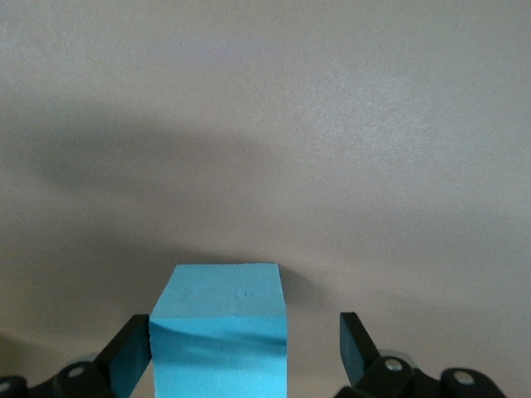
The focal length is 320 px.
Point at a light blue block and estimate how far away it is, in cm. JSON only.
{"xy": [218, 322], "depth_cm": 14.0}
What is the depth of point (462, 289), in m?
0.209
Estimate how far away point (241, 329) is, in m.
0.141
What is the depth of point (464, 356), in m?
0.219
